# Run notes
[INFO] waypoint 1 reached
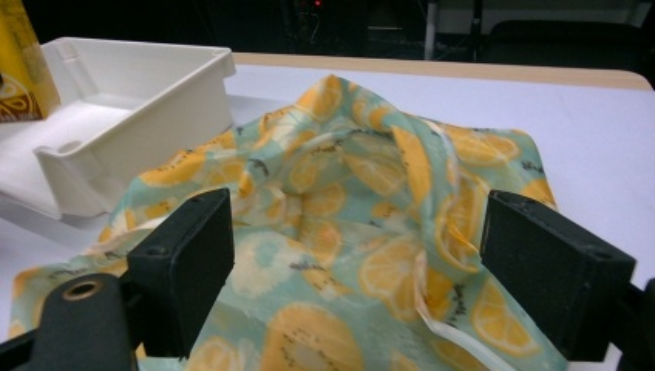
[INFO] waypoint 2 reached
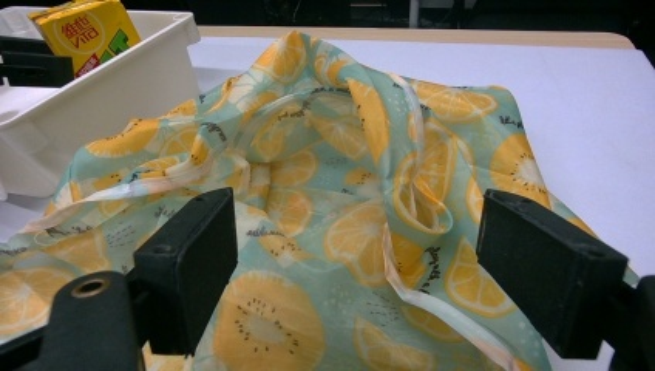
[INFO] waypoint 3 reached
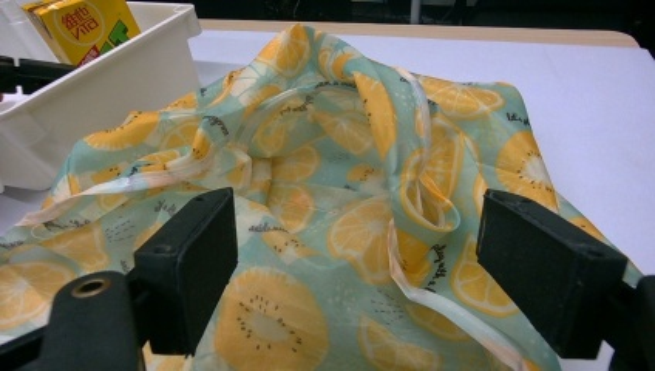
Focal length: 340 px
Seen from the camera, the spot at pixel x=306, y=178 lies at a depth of 24.1 cm.
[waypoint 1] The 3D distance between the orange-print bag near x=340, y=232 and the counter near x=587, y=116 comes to 27.8 cm.
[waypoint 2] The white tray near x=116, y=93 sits 26.7 cm from the camera.
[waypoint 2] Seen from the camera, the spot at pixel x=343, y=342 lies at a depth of 12.7 cm.
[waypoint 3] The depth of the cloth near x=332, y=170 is 24.1 cm.
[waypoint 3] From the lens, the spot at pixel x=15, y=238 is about 17.8 cm away.
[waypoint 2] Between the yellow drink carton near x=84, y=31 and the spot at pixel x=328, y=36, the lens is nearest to the yellow drink carton near x=84, y=31.
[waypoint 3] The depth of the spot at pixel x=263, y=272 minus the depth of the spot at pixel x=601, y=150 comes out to -10.5 cm.
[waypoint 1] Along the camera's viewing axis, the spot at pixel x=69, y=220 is 29.7 cm out.
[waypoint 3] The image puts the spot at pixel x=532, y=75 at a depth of 31.7 cm.
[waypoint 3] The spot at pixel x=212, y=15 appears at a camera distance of 150.3 cm.
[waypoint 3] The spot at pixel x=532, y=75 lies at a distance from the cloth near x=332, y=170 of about 22.7 cm.
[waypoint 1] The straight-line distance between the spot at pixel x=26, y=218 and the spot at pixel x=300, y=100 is 28.6 cm.
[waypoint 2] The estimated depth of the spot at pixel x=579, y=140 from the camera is 25.3 cm.
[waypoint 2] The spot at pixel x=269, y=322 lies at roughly 13.1 cm from the camera.
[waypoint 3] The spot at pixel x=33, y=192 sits 26.7 cm from the camera.
